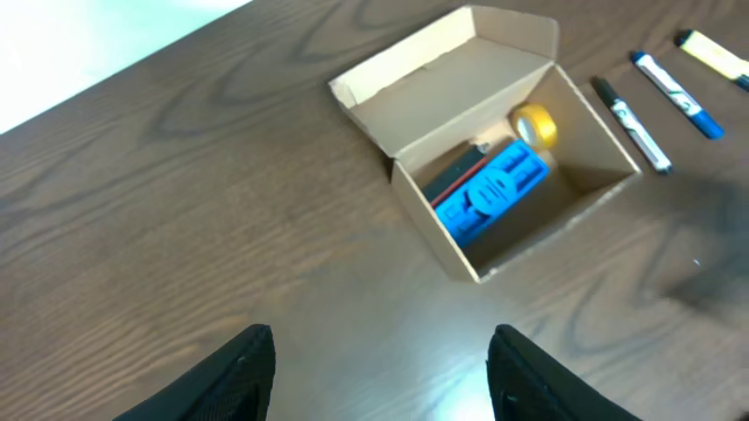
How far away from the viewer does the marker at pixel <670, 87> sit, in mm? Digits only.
463
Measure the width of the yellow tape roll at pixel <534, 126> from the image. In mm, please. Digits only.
55
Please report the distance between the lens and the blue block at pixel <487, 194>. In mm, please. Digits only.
424
